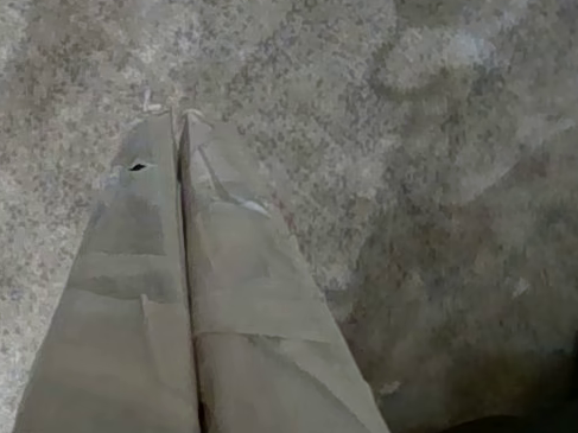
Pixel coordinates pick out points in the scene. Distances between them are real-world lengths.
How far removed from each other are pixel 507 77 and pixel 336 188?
0.437 ft

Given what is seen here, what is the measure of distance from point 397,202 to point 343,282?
0.067 metres

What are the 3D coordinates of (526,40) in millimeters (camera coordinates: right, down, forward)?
(152, -117, 553)

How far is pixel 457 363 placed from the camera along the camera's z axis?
59.6cm

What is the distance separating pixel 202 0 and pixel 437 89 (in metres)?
0.169

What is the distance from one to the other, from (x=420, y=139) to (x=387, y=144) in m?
0.022

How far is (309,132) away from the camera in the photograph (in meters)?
0.537

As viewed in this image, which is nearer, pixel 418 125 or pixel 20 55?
pixel 20 55

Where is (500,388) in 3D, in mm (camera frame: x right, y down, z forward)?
(144, 122, 606)

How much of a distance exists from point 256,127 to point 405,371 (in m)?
0.208

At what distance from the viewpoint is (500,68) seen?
0.553 m

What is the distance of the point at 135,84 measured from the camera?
1.663ft

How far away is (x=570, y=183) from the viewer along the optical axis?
1.906 ft

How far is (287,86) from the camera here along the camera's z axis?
1.730ft

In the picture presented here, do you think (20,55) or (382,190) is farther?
(382,190)

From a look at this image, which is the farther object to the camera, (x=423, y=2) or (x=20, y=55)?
(x=423, y=2)

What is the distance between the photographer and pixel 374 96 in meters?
0.541

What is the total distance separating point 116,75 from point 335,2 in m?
0.152

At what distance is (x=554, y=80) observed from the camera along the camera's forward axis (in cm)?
56.2

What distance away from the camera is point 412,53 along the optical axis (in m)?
0.539

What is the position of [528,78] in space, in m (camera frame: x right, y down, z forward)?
(0.154, -0.093, 0.559)
